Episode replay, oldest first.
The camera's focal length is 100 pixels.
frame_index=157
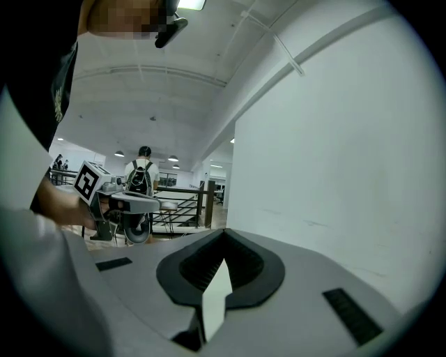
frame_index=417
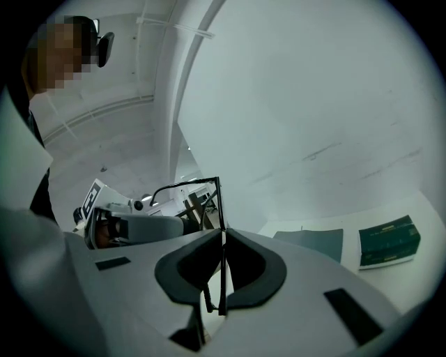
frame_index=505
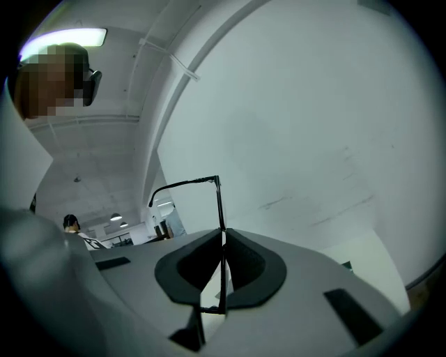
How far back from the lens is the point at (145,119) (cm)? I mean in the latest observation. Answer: 156.5 centimeters
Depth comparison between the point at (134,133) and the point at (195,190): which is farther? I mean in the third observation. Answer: the point at (134,133)
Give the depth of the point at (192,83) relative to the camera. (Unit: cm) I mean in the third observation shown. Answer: 68.2 centimeters
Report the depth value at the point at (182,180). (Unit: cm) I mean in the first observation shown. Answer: 500.8 centimeters
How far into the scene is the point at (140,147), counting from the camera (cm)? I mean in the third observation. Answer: 198.0 centimeters
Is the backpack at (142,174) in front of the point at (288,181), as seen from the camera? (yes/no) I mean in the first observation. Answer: no
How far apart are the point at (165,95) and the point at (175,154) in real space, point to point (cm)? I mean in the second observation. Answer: 122.9 centimeters
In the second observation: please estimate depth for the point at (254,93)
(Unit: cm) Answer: 42.5 centimeters
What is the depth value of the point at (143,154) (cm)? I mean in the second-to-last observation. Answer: 341.9 centimeters
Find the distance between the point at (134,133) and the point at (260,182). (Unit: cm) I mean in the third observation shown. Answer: 331.9 centimeters
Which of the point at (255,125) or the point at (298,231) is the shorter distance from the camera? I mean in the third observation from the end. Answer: the point at (298,231)
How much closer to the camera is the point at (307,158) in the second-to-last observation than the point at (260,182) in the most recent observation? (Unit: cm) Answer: 11.5 centimeters
